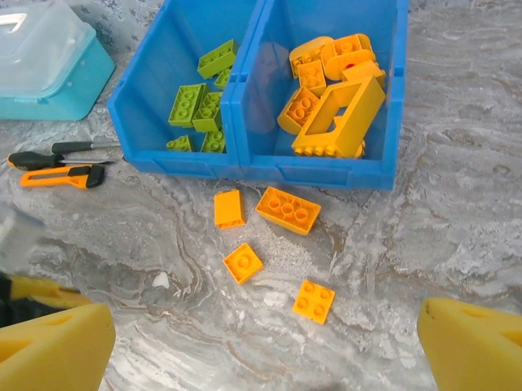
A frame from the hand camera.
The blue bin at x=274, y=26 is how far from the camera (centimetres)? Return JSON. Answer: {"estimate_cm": 36.8}
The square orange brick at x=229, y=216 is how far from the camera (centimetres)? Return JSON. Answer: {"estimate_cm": 35.8}
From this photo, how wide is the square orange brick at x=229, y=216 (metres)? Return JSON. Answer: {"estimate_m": 0.034}
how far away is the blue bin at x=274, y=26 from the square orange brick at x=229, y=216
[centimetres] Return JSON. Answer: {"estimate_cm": 22.6}
